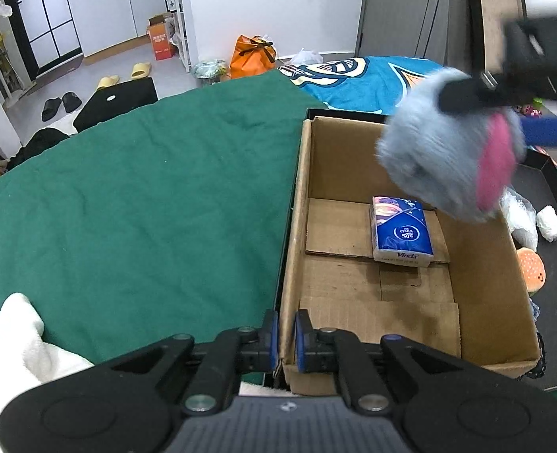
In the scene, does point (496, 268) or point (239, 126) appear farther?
point (239, 126)

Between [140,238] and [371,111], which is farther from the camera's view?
[371,111]

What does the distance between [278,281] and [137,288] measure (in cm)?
13.3

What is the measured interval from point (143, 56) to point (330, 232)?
210.1 centimetres

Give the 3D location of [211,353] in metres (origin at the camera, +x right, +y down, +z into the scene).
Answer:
(-0.021, 0.038, 0.081)

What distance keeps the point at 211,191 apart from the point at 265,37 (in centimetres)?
112.9

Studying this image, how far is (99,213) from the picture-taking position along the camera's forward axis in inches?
12.07

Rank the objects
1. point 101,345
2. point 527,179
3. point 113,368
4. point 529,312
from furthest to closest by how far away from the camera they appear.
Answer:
point 527,179 > point 101,345 > point 529,312 > point 113,368

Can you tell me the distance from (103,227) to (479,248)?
372 mm

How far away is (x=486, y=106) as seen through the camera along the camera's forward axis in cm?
10.7

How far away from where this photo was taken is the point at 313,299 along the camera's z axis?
8.78 inches

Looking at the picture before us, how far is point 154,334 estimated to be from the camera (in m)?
0.224

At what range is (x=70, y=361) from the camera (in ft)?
0.600

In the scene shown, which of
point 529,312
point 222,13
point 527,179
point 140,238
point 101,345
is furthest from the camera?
point 222,13

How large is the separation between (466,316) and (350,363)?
0.180 metres

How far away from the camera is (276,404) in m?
0.058

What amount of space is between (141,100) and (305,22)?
0.904 metres

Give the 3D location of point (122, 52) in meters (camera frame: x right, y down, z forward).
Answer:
(-1.226, -1.384, 1.790)

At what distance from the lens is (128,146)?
0.374m

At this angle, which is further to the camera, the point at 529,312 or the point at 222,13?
the point at 222,13

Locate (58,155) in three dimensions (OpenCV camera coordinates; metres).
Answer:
(-0.362, -0.124, 0.376)

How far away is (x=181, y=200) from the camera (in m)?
0.313

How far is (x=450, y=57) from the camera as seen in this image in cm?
57.0
